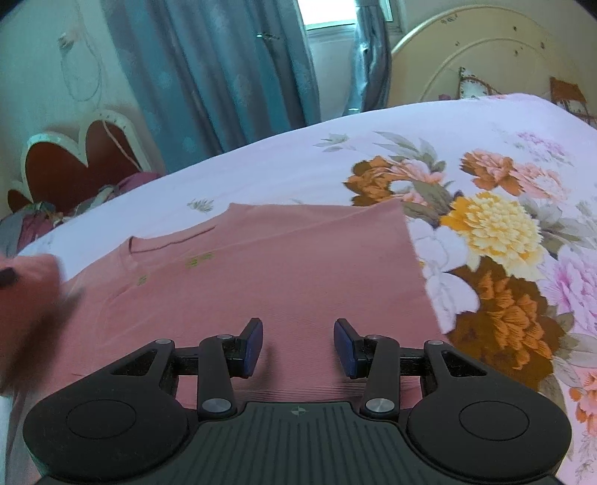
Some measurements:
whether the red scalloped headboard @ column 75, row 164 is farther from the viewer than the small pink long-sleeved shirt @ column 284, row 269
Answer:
Yes.
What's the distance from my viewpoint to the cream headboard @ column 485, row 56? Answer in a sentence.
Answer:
I'd estimate 895 millimetres.
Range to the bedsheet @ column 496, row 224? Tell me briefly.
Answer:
About 228 millimetres.
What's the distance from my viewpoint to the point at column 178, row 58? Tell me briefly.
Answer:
Maybe 914 millimetres.
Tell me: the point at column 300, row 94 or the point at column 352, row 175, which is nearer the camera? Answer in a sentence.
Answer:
The point at column 352, row 175 is the nearer one.
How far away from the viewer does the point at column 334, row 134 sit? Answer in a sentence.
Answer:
I'd say 432 millimetres.
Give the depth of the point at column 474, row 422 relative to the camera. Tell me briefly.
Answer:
Estimated at 45 millimetres.
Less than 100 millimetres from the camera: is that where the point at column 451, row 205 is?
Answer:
No.
